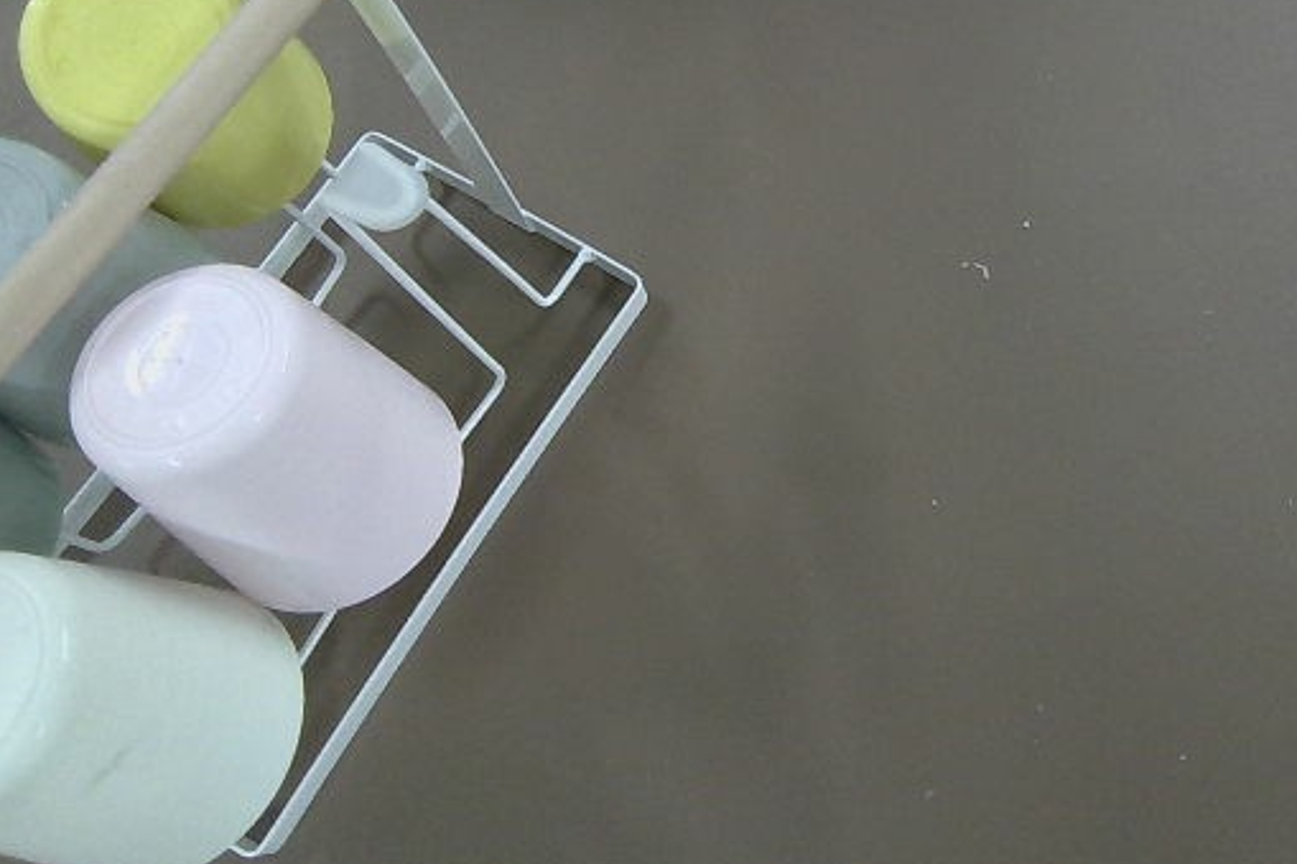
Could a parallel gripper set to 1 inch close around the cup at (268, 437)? no
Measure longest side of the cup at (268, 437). 4.0 inches
